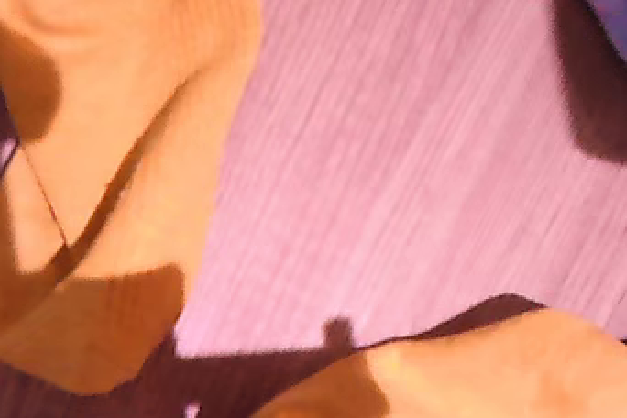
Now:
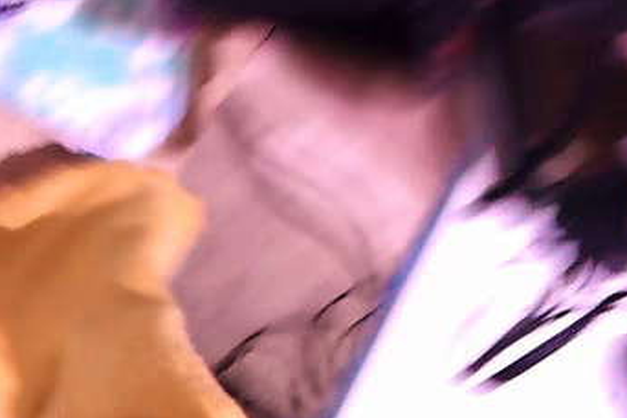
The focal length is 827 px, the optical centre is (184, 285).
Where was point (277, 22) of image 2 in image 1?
out of view
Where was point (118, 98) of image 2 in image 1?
out of view
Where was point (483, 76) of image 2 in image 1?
out of view
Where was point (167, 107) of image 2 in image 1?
out of view
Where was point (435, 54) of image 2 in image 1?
out of view
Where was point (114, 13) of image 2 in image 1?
out of view
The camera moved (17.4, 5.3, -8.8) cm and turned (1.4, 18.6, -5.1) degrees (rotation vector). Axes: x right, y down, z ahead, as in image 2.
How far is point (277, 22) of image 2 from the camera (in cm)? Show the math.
In image 1: out of view, so can't triangulate
Estimated depth ≈ 25.5 cm
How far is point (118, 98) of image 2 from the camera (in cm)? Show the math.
In image 1: out of view, so can't triangulate
Estimated depth ≈ 39.1 cm
